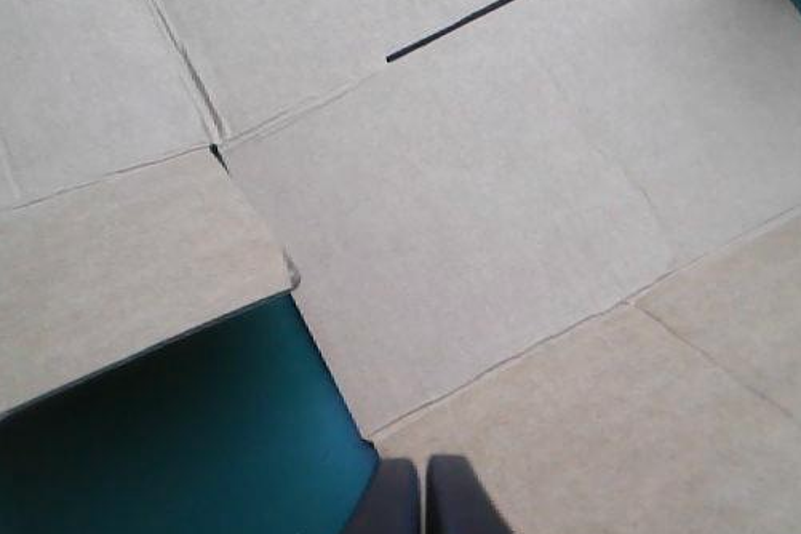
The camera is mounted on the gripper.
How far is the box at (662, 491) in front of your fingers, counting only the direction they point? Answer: Around 74 mm to go.
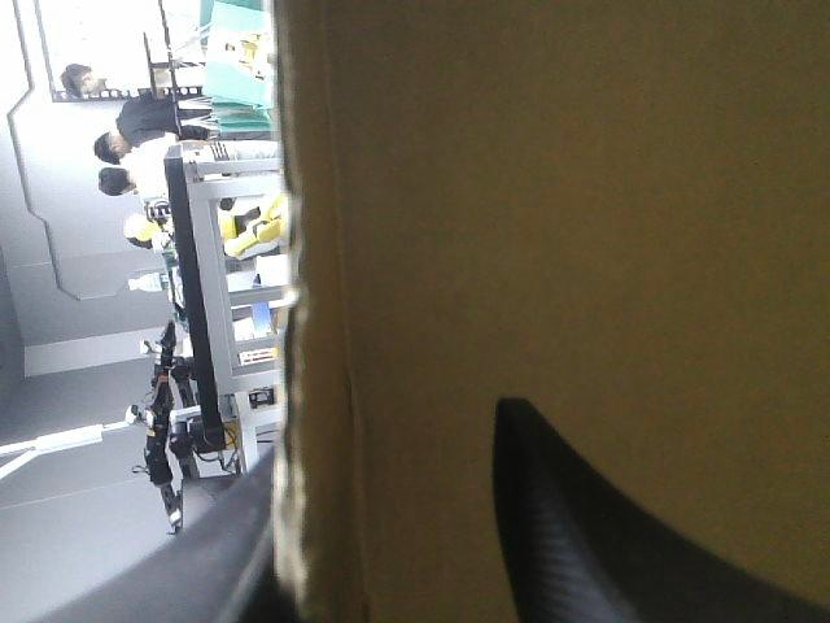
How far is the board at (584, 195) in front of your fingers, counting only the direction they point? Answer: Around 53 mm to go.
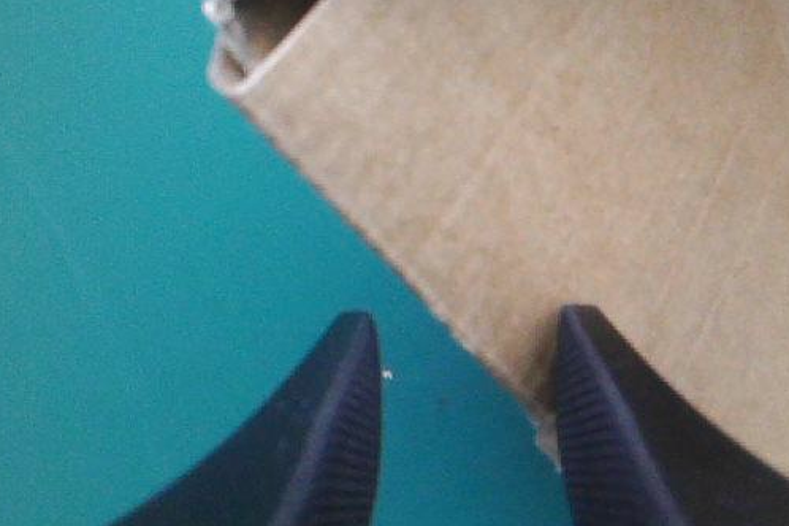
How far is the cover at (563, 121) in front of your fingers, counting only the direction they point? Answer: Around 28 mm to go.
